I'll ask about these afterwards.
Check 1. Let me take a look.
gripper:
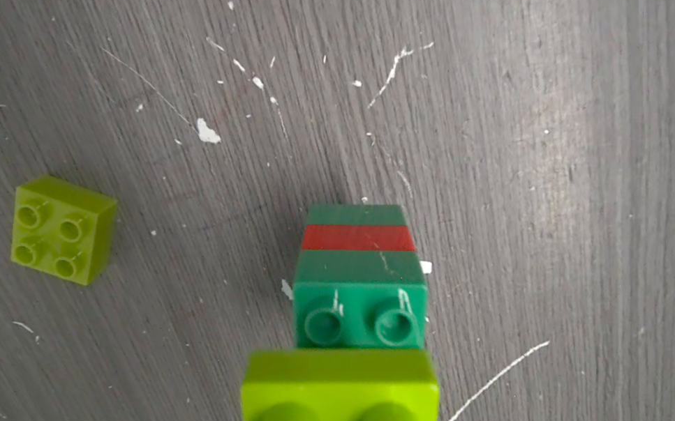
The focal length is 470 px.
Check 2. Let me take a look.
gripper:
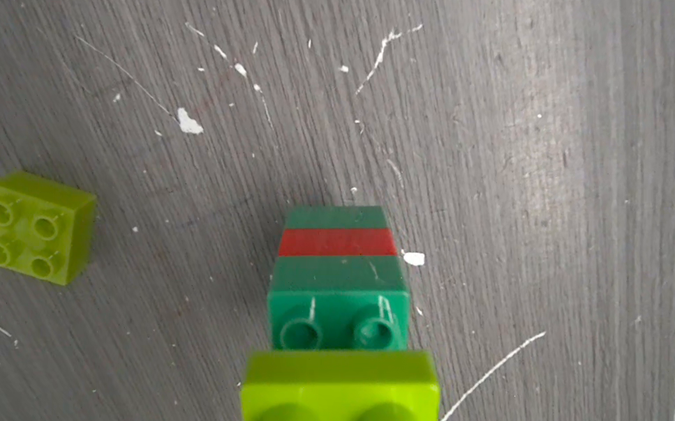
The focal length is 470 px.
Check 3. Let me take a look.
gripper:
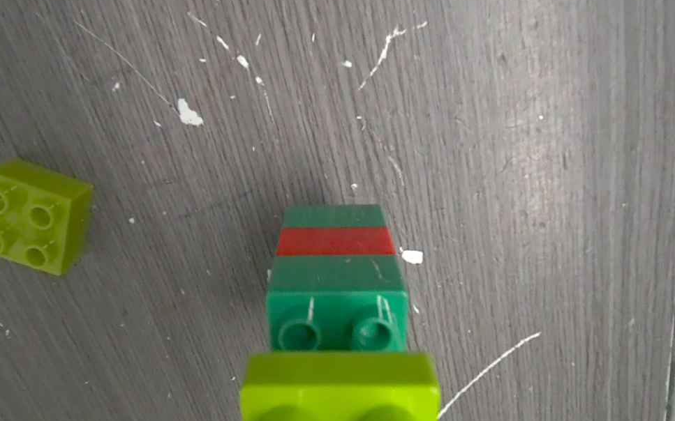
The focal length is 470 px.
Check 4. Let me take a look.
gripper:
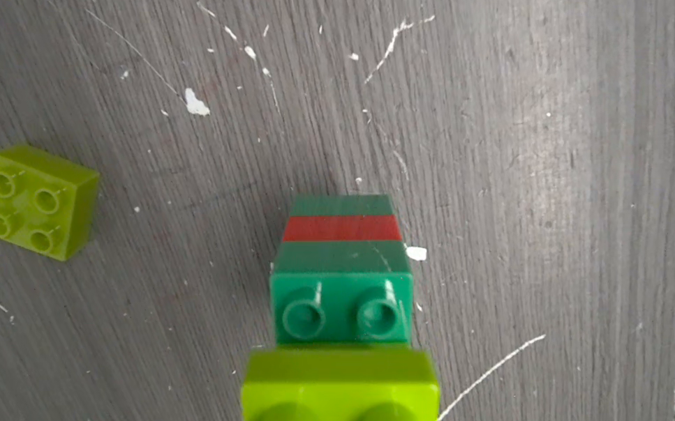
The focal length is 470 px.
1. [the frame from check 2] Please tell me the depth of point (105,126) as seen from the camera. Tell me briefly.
Roughly 183 millimetres from the viewpoint.
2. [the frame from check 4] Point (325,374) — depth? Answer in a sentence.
The depth is 72 millimetres.
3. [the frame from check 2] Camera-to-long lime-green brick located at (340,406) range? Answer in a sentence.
Its depth is about 62 millimetres.
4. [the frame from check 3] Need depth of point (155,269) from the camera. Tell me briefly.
Roughly 200 millimetres.
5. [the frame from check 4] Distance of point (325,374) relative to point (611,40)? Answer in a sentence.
That's roughly 168 millimetres.
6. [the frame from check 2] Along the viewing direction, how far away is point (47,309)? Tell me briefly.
Somewhere near 205 millimetres.
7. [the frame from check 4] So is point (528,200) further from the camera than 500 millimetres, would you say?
No
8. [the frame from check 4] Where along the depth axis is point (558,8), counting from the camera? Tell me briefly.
Somewhere near 175 millimetres.
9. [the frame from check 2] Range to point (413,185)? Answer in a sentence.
It's about 192 millimetres away.
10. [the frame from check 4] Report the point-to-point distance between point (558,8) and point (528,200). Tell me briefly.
Around 66 millimetres, point to point.
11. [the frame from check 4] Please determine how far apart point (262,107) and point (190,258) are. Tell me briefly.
Around 68 millimetres.
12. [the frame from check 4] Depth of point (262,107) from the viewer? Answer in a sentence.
It's 184 millimetres away.
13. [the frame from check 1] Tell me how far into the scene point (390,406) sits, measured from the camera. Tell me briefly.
65 millimetres, roughly.
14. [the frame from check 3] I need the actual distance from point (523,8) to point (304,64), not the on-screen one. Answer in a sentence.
It comes to 80 millimetres.
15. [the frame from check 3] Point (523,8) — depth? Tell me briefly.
Somewhere near 176 millimetres.
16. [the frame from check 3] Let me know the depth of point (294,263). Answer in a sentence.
The camera is 109 millimetres from point (294,263).
